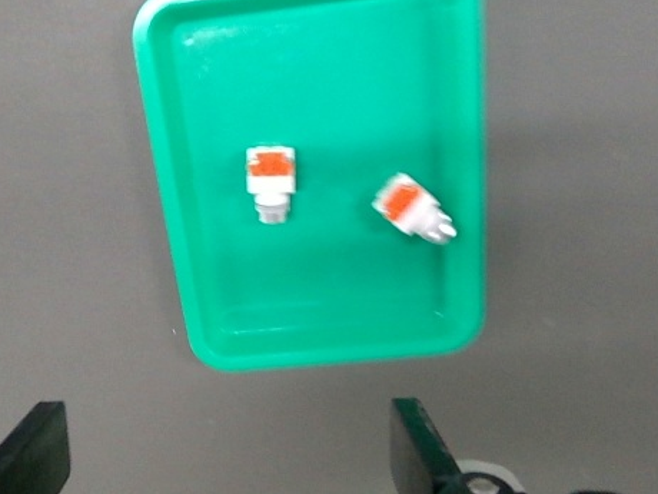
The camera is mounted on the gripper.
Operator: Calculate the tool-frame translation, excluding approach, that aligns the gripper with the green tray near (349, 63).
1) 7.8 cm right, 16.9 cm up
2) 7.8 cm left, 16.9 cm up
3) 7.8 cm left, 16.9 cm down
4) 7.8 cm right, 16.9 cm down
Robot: 1
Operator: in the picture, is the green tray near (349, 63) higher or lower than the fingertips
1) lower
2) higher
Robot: 2
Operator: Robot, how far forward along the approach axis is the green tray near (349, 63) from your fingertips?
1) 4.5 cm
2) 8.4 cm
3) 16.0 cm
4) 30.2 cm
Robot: 4
